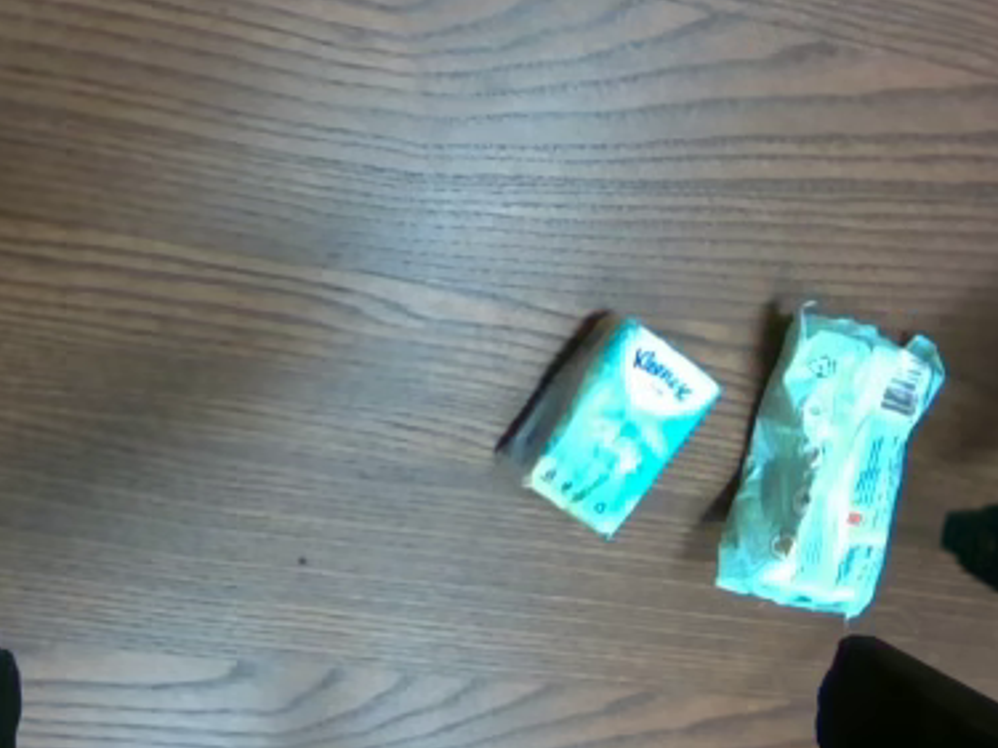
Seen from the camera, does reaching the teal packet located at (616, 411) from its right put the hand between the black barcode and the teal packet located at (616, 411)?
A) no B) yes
B
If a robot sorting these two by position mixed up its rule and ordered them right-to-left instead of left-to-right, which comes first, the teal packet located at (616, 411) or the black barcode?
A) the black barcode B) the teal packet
A
